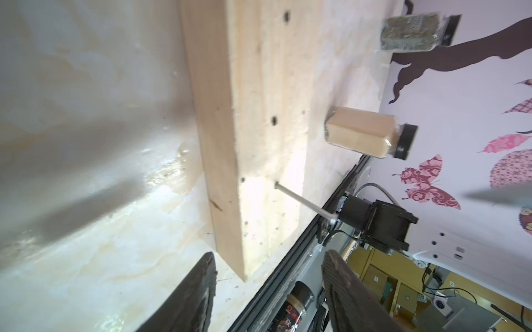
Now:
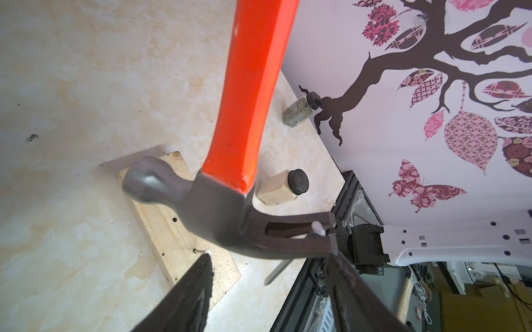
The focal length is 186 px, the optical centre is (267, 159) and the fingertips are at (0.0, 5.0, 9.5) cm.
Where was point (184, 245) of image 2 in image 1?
[270, 173]
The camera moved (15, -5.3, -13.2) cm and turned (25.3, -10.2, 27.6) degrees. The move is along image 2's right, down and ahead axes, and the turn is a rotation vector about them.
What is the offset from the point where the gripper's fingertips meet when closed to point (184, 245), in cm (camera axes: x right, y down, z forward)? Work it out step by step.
Match in image 1: (270, 173)
Lens distortion: small
With the camera's turn undone = (270, 173) rotated by (-25.3, 10.2, -27.6) degrees = (335, 250)
Disparity in x = 335 - 184 = 151 px
Pixels from centre = 335 - 267 = 68 px
Depth = (focal length * move right - pixels from centre * move ahead) / disparity = (186 * 15 - 68 * (-13.2)) / 151 = (2790 - (-897.6)) / 151 = 3687.6 / 151 = 24.4 cm
Right of the camera ≈ -11.0 cm
Down from the camera ≈ 10.7 cm
From the fingertips = (right, down, depth) - fingertips = (-11.0, 10.7, 24.4) - (0.0, 5.0, 9.5) = (-11.0, 5.7, 14.9) cm
Between the fingers? no
